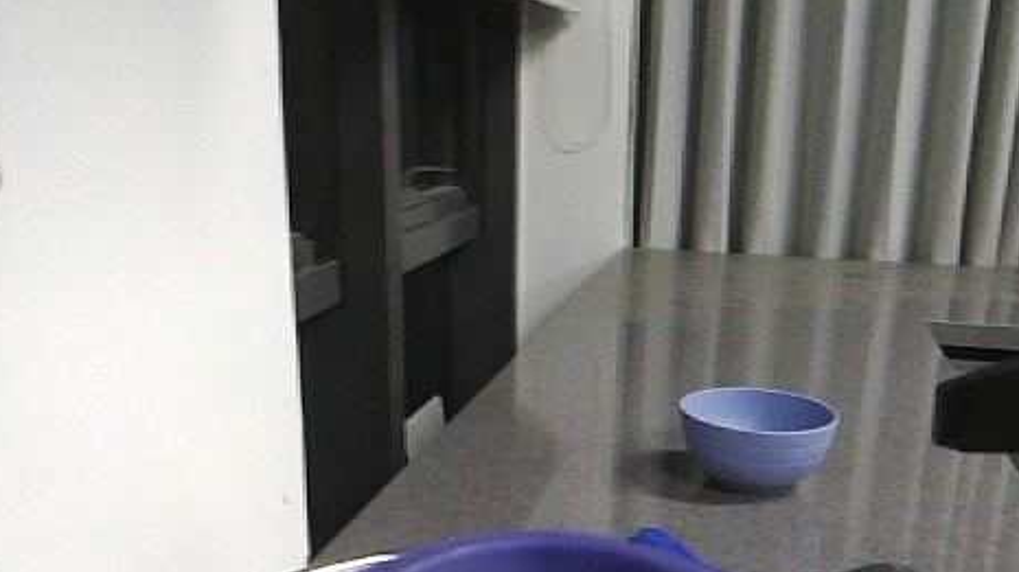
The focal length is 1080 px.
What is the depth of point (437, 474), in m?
1.029
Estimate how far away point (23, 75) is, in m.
0.468
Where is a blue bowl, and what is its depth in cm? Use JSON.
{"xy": [757, 439], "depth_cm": 94.9}
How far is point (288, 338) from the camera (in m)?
0.758
